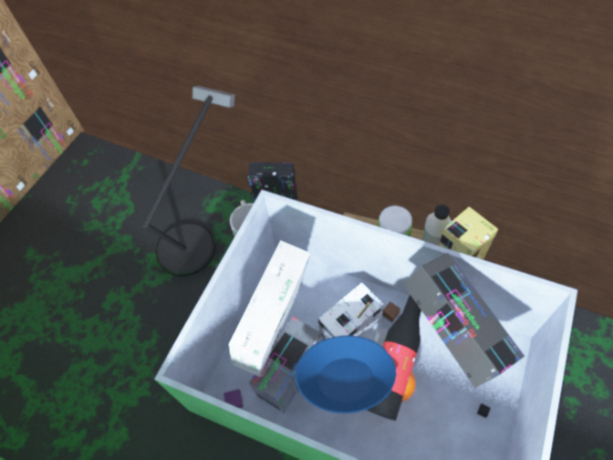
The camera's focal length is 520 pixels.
The point at (184, 245) or the box @ (462, 320): which one is nearer the camera? Answer in a sentence.
Comparing the point at (184, 245) and the box @ (462, 320), the smaller distance from the camera belongs to the box @ (462, 320).
How far does the block @ (390, 311) lie from the point of view of this shot (mm)? A rough figure will do. Answer in a sentence.
Seen from the camera, the block @ (390, 311) lies at a depth of 1077 mm.
Tell me the distance from the viewpoint to the point at (380, 324). Answer in mm. A rough figure will do. Answer in a sentence.
The distance from the camera to the point at (380, 324) is 1092 mm.
How far back from the lens is the point at (426, 379) (mm)? A rough figure will do. Answer in a sentence.
The picture puts the point at (426, 379) at a depth of 1026 mm.
